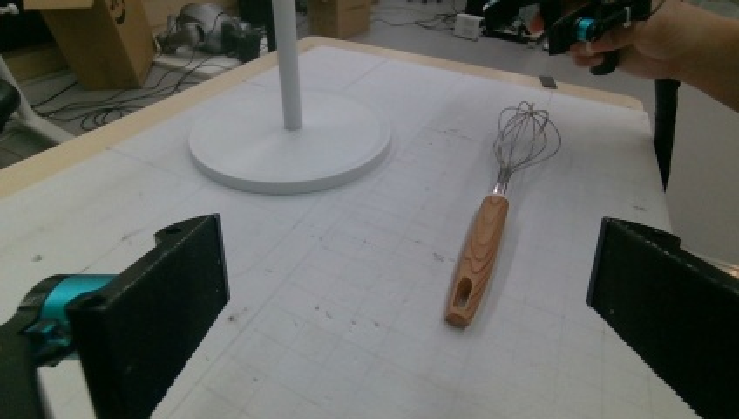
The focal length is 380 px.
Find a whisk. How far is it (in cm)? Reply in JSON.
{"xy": [527, 144], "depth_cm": 42.2}
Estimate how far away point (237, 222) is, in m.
0.30
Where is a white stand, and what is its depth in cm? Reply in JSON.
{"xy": [267, 154], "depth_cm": 35.9}
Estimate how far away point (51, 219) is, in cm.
29.5
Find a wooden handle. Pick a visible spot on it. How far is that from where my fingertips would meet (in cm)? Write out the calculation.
Where the fingertips would meet: at (401, 234), depth: about 11.4 cm
Wooden handle: at (478, 257), depth: about 25.8 cm
Forward = object depth - fingertip depth = 25.8 - 11.4 = 14.4 cm
Right of the fingertips: about 6.4 cm
Down from the fingertips: about 2.5 cm
Distance = sqrt(forward^2 + right^2 + down^2) = sqrt(14.4^2 + 6.4^2 + 2.5^2) = 16.0 cm
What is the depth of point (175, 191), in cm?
33.0
